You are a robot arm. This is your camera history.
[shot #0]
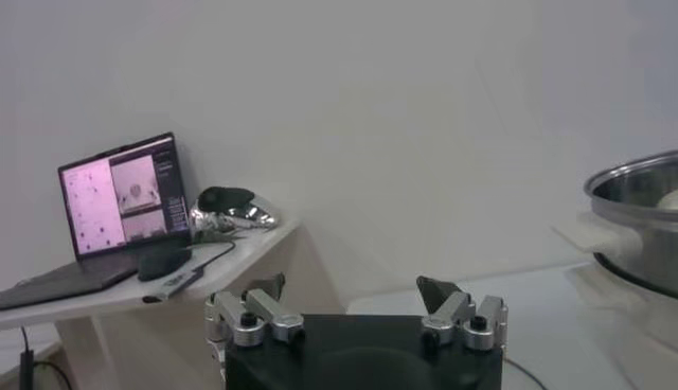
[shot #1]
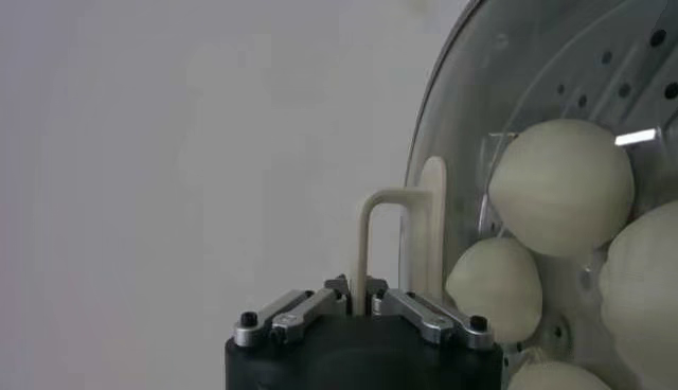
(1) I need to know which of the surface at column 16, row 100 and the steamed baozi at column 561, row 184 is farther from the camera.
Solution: The surface at column 16, row 100
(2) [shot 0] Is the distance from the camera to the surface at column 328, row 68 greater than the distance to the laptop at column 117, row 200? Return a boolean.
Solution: False
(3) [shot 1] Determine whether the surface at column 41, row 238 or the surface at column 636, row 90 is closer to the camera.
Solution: The surface at column 636, row 90
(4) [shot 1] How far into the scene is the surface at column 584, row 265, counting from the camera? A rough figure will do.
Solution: 20 cm
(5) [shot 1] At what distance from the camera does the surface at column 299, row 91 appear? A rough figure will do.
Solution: 53 cm
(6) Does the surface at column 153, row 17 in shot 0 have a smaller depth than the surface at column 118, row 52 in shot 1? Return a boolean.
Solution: False
